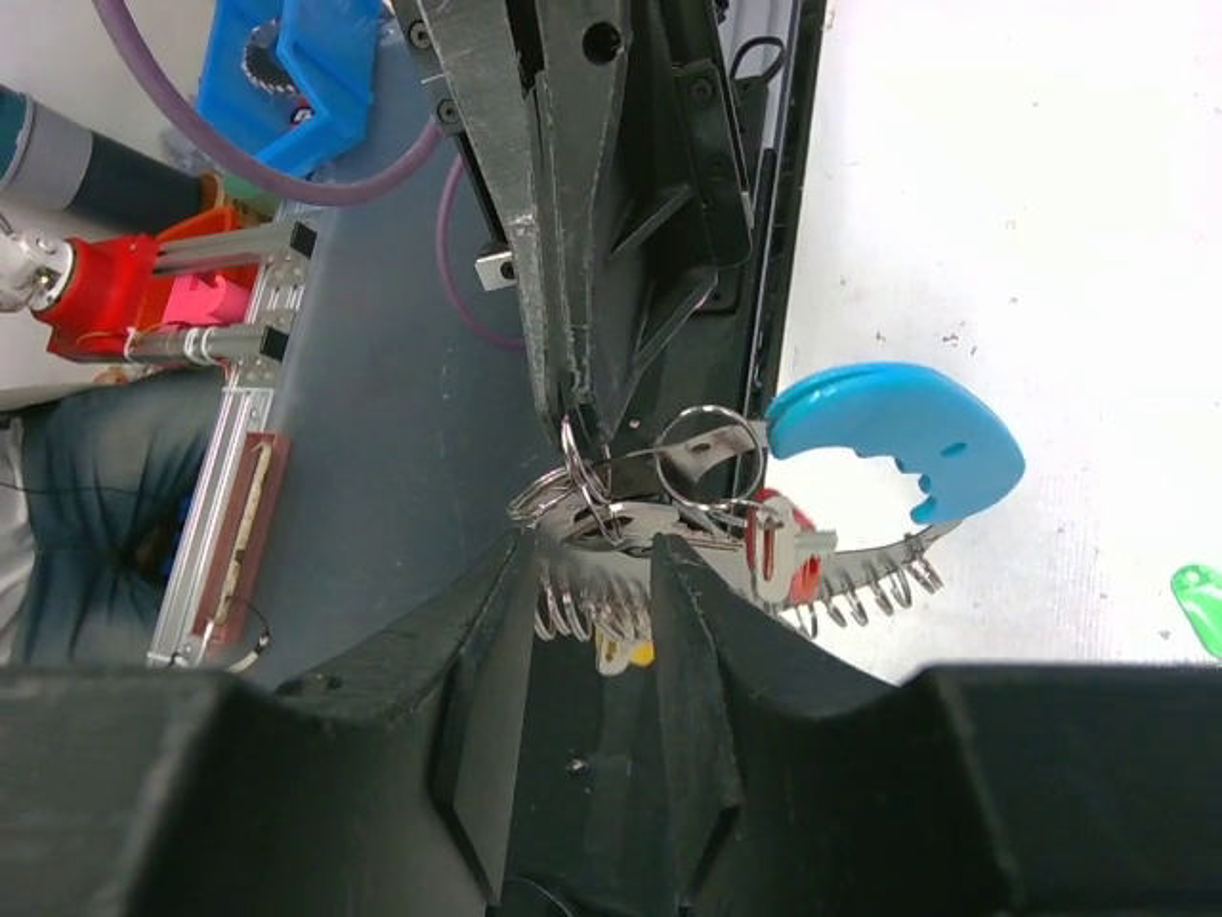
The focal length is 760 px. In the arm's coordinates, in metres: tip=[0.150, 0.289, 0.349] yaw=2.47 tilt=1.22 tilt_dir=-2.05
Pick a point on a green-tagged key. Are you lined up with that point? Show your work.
Green-tagged key: pixel (1194, 583)
Going straight down, the gripper lands at: (613, 558)
Gap right in the image: about 0.165 m
Gap up in the image: about 0.027 m (measured in the arm's xy plane; from this camera angle, the point appears below the landing spot)
Image right, in the arm's axes = (cos(yaw), sin(yaw)) = (cos(2.47), sin(2.47)) = (-0.783, 0.622)
Image up, in the arm's axes = (-sin(yaw), cos(yaw)) = (-0.622, -0.783)
Move = gap right * image right + gap up * image up = 0.165 * (-0.783, 0.622) + 0.027 * (-0.622, -0.783) = (-0.146, 0.081) m
Target = tip + move = (0.150, 0.289) + (-0.146, 0.081) = (0.004, 0.370) m
Length of the move = sqrt((-0.146)^2 + 0.081^2) = 0.167 m
Lined up (within 0.02 m)? 0.167 >= 0.02, so no
